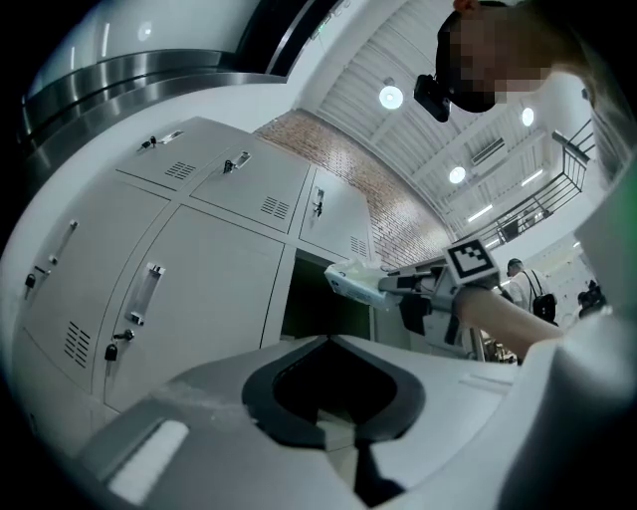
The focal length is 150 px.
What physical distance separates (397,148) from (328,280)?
4.66m

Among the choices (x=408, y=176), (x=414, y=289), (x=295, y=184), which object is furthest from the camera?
(x=408, y=176)

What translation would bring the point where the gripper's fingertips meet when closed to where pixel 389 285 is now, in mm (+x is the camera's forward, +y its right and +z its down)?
(143, 115, -3)

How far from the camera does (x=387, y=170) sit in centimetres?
304.9

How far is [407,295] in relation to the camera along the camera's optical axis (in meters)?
0.23

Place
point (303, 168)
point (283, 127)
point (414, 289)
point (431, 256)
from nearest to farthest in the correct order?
point (414, 289) < point (303, 168) < point (283, 127) < point (431, 256)

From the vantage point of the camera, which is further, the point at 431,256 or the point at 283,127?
the point at 431,256

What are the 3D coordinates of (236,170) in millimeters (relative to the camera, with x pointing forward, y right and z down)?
(375, -250, -257)

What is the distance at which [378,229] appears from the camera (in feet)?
4.84

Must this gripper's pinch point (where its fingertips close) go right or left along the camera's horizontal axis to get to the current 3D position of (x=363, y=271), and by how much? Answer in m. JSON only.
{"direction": "right", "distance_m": 0.083}

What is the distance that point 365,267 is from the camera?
0.32 metres

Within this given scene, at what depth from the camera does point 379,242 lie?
1.37 metres

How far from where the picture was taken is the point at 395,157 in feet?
11.39

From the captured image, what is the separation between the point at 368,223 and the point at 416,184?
4581 mm

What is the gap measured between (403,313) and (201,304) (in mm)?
353

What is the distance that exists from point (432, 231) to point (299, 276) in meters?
3.41

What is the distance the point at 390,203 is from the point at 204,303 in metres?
2.36

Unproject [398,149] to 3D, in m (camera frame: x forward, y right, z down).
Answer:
(3.289, 2.098, -2.912)

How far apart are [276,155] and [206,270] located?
1.630ft

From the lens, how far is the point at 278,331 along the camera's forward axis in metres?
0.26

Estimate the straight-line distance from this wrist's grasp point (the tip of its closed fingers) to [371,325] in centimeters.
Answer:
32.5

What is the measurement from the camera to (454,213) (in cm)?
414.8

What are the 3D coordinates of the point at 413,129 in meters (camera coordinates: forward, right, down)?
(2.787, 2.366, -3.264)

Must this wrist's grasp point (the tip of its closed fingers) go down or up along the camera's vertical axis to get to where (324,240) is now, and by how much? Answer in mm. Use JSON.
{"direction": "up", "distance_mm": 102}

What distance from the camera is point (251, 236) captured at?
1.036 feet

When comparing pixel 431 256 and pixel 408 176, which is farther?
pixel 408 176

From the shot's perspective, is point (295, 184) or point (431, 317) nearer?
point (431, 317)
